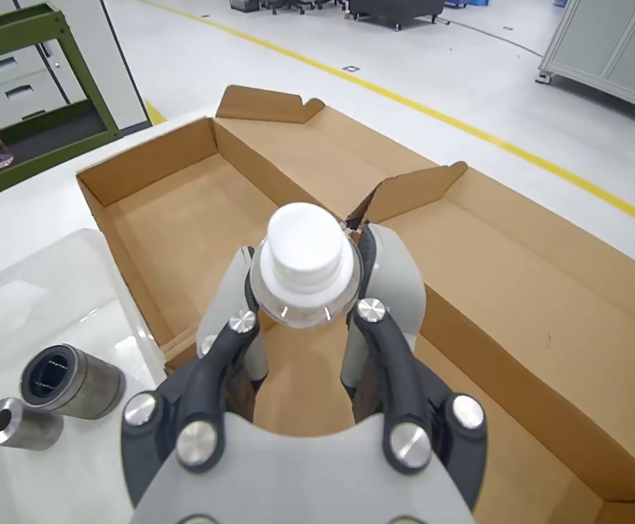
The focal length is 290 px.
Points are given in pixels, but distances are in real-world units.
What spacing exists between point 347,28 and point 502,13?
2.898 m

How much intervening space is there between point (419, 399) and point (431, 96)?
246.0cm

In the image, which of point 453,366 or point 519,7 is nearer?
point 453,366

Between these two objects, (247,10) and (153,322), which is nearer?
(153,322)

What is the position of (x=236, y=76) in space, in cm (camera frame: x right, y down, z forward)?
(-67.8, -152.2, 223.2)

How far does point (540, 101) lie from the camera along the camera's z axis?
6.752 feet

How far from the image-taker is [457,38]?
9.896 feet

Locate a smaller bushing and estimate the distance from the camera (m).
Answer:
(18, 420), 0.217 m

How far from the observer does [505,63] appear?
8.407 feet

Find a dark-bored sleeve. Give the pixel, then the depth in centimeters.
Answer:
(71, 375), 21.9 centimeters

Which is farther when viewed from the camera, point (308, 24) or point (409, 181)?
point (308, 24)

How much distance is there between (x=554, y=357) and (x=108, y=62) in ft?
7.384

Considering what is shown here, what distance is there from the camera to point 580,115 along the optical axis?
6.342 ft

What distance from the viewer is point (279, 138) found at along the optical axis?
44.8 centimetres

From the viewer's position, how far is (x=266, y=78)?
2203 millimetres

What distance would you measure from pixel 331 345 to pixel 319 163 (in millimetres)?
259

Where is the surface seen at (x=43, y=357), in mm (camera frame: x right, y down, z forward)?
(-234, 81, 230)

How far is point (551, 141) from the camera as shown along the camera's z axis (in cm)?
168.2

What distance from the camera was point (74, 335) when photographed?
0.311 m
